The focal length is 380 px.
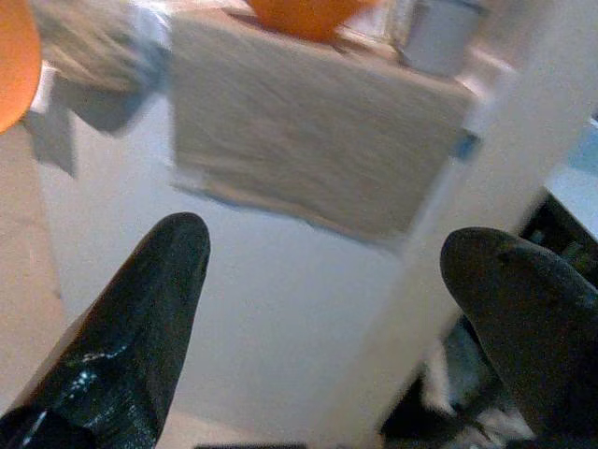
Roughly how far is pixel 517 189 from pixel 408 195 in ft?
0.387

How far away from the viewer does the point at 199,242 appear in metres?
0.091

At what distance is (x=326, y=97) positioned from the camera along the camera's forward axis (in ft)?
1.321

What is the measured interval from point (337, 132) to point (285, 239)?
180 millimetres

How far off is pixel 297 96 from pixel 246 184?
0.140 m

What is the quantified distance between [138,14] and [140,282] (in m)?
0.412

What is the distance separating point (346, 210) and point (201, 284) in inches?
15.77

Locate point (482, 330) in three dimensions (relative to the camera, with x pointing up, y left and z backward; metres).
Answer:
(-0.027, -0.045, -0.090)

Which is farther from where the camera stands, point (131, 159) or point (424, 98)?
point (131, 159)

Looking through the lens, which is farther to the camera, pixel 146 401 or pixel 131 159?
pixel 131 159

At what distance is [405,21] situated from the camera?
16.42 inches

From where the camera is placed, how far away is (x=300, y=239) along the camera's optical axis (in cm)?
52.9

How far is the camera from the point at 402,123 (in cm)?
40.2

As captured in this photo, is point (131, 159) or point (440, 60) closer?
point (440, 60)

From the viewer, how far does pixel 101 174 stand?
0.532 metres

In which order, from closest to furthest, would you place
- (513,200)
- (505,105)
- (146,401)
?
(146,401) < (505,105) < (513,200)

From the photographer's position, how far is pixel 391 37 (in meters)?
0.439

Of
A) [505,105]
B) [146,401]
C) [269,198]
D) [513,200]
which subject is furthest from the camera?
[269,198]

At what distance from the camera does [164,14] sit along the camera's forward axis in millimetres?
388

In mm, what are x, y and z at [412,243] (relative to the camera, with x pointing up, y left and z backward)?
(-33, -153, -498)

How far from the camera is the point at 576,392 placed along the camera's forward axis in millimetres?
63

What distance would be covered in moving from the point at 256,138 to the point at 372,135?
135 millimetres

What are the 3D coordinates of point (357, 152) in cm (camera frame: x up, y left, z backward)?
(7.6, -6.9, -43.1)
